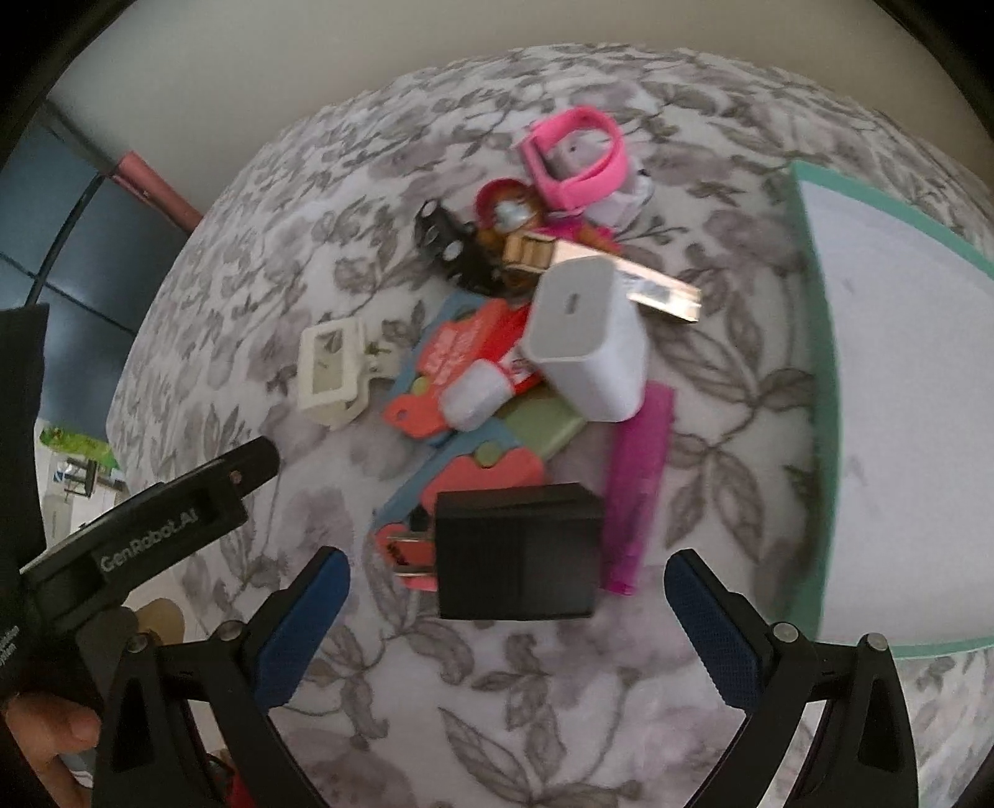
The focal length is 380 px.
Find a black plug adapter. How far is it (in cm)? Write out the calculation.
Pixel: (515, 554)
Opposite edges: (435, 558), (600, 549)
Size in the image = √((600 - 435)² + (558 - 549)²) = 165 px
Physical size ≈ 5.0 cm
Depth = focal length · physical size / size in the image = 380 · 5.0 / 165 = 11.5 cm
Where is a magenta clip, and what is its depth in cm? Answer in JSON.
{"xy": [640, 439], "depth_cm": 13.6}
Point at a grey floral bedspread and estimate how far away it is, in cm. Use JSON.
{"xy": [412, 708], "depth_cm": 14.0}
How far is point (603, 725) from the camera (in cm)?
11.7
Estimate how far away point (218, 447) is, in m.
0.232
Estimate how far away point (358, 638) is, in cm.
15.7
